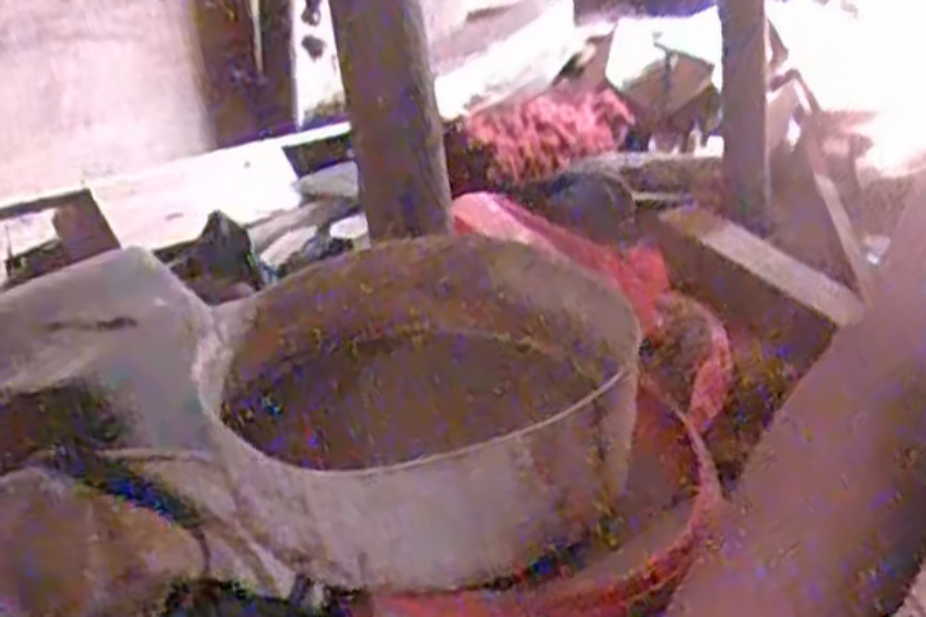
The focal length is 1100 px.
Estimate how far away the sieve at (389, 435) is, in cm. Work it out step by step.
Opposite edges: (196, 393), (638, 393)
Real size ≈ 19.1 cm
Size in the image = 638 - 196 = 442 px
Depth = focal length × real size / size in the image = 1100 × 19.1 / 442 = 47.5 cm
